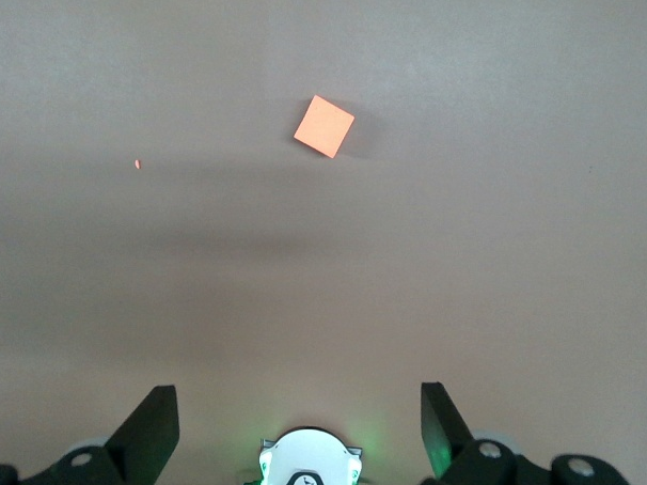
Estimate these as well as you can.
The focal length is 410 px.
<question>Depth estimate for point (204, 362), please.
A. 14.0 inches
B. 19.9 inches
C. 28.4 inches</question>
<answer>C.</answer>
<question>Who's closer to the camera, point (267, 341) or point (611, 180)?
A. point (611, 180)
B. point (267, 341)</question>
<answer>A.</answer>
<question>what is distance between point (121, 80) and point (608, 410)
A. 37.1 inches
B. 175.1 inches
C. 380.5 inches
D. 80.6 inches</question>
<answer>A.</answer>
